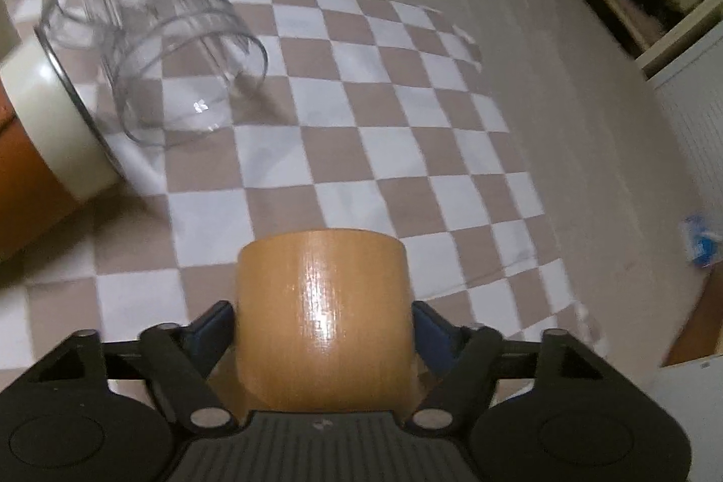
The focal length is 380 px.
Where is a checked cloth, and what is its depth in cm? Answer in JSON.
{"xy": [373, 155], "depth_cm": 22.2}
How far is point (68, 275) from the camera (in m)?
0.140
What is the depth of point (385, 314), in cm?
11.9
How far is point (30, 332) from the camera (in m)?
0.124
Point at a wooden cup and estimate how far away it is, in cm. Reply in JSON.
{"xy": [323, 312], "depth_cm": 11.4}
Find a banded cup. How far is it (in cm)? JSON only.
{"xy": [5, 165], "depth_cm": 9.1}
